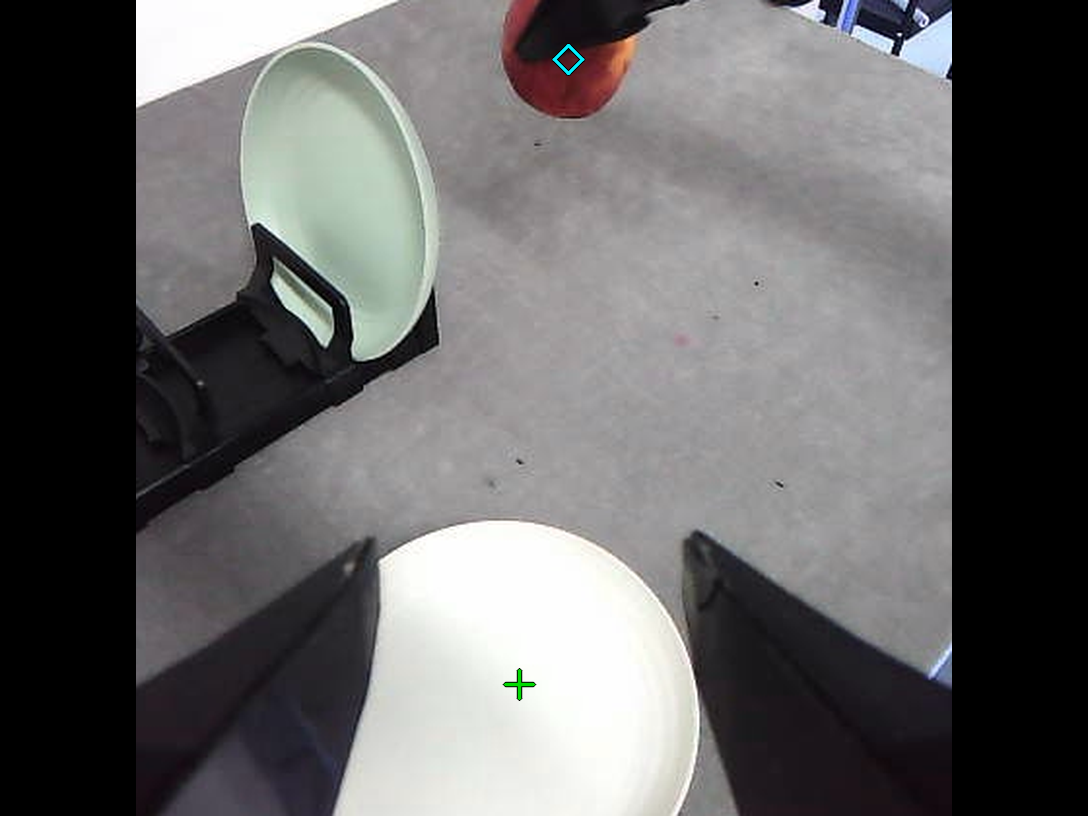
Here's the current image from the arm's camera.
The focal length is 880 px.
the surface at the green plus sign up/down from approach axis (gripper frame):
Down: 242 millimeters
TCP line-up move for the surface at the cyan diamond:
Right: 21 millimeters, then up: 70 millimeters
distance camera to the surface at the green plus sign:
470 millimeters
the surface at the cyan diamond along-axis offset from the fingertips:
435 millimeters
